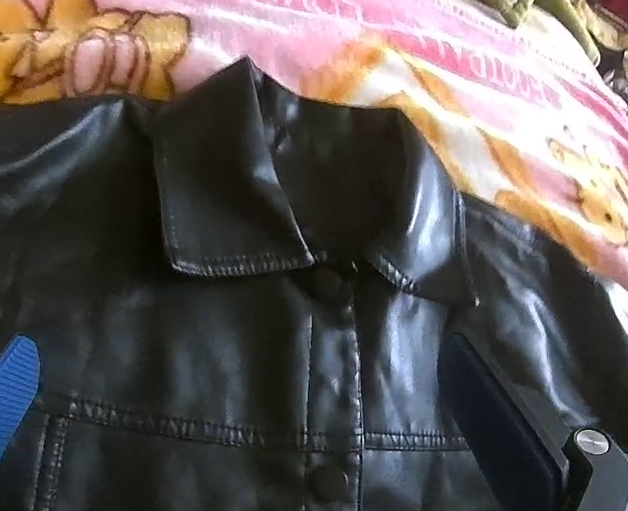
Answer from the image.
[request] Say whether the spot at (72,450) is located less than 40 cm from the camera that shot this. Return a boolean.
[reply] true
[request] Judge whether the spot at (385,462) lies more than 40 cm away from the camera. Return a boolean.
[reply] false
[request] Need the farther of the spot at (178,360) and the spot at (91,33) from the camera.
[reply] spot at (91,33)
[request] How much distance separates the camera from the spot at (343,440), in cm? Digits only.
[reply] 21.8
[request] From the camera's point of view, is the spot at (419,224) or the spot at (271,470) farther away?
[reply] spot at (419,224)
[request] Tell me the distance between the spot at (343,440) and the spot at (91,33). Report lengths in cm. Digits only.
[reply] 30.1
[request] What's the 3D distance the spot at (271,470) to the spot at (385,462), in cm? Digits only.
[reply] 5.9
